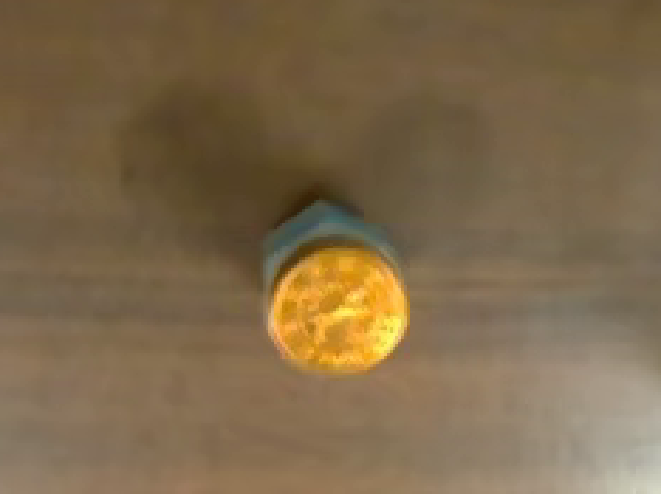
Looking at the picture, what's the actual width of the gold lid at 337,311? 1.5 in
